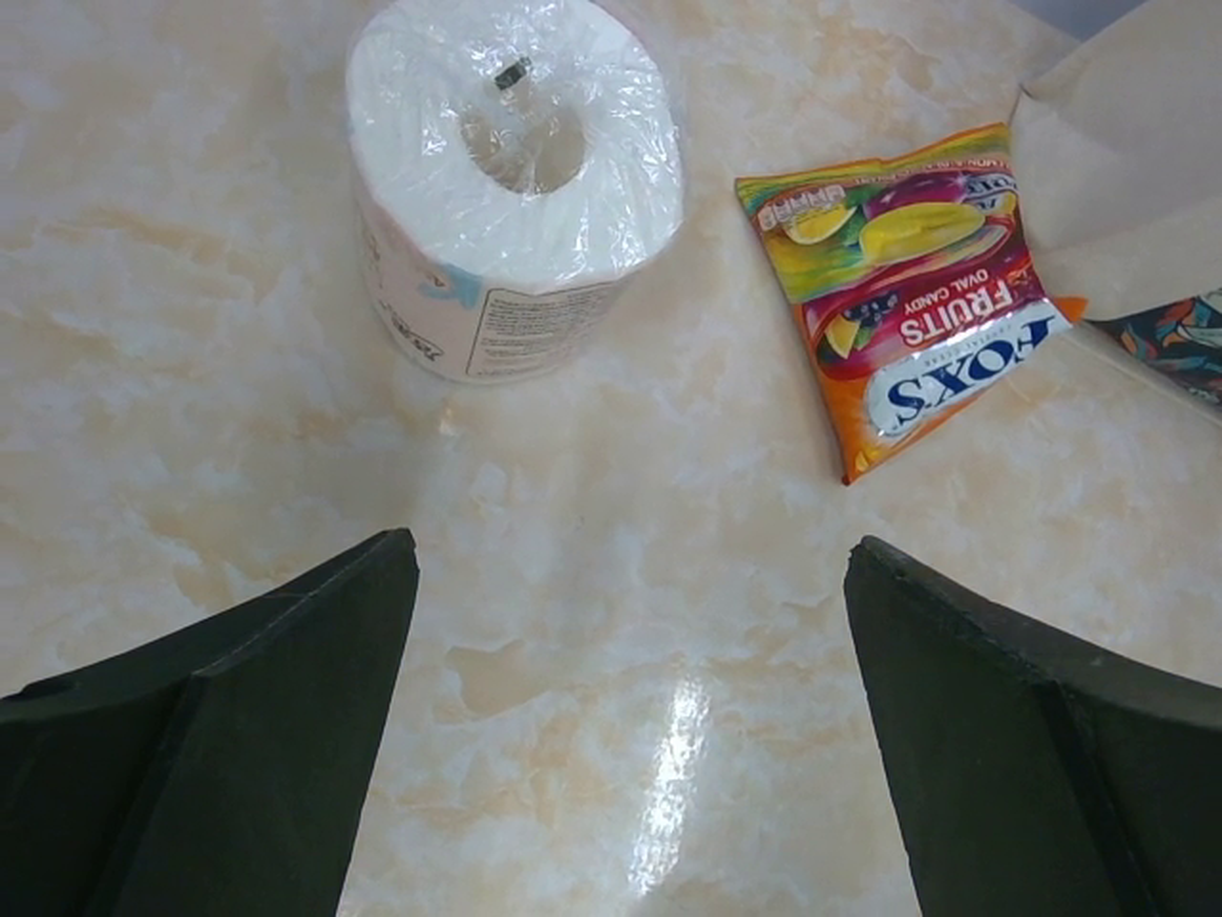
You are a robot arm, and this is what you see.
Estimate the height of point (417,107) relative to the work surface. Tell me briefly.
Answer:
It's 11.2 cm up.
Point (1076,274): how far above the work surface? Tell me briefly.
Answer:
Its height is 4.7 cm.
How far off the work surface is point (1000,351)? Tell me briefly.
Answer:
It's 6.7 cm up.
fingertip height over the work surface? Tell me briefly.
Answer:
The tips are 17.1 cm up.
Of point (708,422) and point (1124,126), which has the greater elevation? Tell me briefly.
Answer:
It's point (1124,126).
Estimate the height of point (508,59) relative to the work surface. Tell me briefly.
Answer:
It's 11.3 cm up.
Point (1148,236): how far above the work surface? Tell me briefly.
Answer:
Its height is 8.8 cm.
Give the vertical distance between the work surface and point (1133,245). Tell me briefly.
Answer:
It's 7.9 cm up.
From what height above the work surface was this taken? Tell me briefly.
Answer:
The camera is at 31.4 cm.
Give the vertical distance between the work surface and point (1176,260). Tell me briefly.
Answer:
Its height is 8.9 cm.
